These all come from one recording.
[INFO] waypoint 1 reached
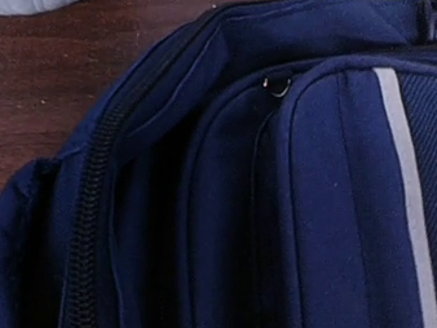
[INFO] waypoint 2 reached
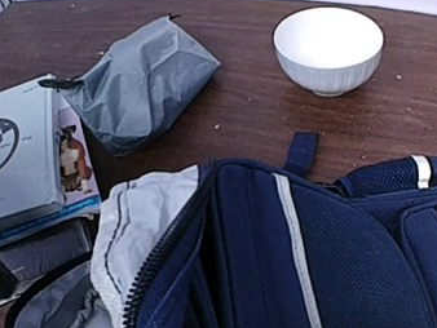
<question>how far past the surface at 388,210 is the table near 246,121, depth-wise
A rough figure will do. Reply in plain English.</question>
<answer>The gap is 7 inches.</answer>
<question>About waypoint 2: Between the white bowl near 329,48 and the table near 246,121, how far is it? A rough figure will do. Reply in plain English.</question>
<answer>They're about 5 inches apart.</answer>
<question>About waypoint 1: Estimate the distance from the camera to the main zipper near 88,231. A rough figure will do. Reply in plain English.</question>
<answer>Around 4 inches.</answer>
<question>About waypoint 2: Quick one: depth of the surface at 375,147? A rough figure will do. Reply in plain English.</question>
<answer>About 17 inches.</answer>
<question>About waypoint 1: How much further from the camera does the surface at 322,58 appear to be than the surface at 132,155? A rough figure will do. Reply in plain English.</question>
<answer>Estimated 2 inches.</answer>
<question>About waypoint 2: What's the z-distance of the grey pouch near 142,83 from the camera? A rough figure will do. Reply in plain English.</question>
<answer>It's roughly 17 inches from the lens.</answer>
